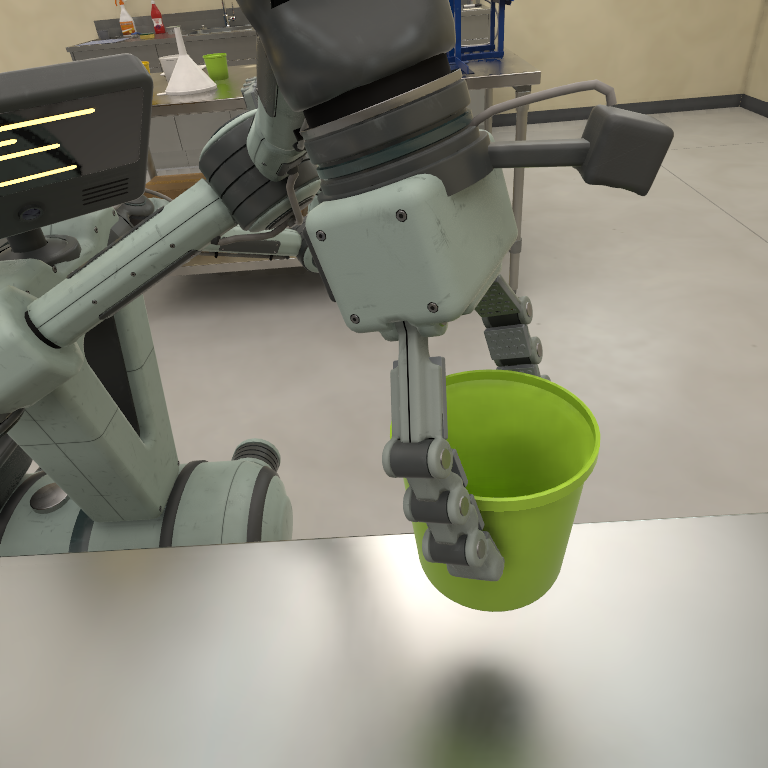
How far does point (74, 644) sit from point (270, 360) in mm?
1972

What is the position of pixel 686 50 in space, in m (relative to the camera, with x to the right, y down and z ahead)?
(2.429, -2.678, 4.822)

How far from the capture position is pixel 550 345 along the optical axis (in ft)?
7.446

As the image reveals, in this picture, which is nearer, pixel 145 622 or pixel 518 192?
pixel 145 622

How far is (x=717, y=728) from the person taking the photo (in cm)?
32.6

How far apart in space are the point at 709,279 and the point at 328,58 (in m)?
2.822

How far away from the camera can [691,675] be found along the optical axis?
35.0 cm

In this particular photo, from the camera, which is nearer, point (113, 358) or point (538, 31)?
point (113, 358)

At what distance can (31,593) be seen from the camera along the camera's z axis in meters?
0.435

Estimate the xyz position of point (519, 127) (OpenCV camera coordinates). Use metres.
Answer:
(0.501, -0.948, 2.218)

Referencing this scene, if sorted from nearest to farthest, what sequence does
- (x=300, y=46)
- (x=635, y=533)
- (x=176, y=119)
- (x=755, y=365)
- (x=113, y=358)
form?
(x=300, y=46), (x=635, y=533), (x=113, y=358), (x=755, y=365), (x=176, y=119)

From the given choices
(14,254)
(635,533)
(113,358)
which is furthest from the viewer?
(113,358)

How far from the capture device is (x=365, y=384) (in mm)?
2155

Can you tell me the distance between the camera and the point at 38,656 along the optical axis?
39.3 centimetres

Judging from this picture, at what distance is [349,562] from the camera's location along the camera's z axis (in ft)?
1.428

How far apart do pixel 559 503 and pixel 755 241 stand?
3207 millimetres

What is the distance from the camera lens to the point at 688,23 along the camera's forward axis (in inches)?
185.61

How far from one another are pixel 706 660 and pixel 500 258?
281 millimetres

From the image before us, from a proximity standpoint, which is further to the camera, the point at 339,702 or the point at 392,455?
the point at 339,702

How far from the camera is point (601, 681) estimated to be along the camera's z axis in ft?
1.152

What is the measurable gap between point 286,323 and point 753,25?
4.718 m

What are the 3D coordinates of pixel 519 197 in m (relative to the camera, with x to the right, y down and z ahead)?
(0.534, -0.735, 2.365)

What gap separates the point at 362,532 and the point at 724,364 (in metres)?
1.410
